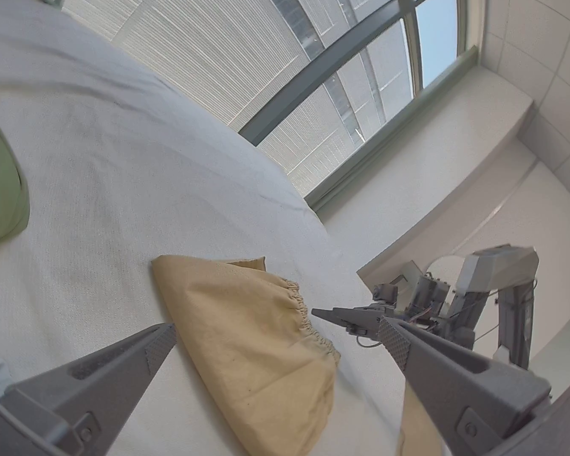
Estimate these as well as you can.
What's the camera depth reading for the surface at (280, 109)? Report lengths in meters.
1.314 m.
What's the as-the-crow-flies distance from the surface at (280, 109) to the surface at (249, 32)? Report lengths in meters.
0.512 m.
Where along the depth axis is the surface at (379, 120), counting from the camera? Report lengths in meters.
1.987 m.
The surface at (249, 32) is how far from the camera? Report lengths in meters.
0.906 m.
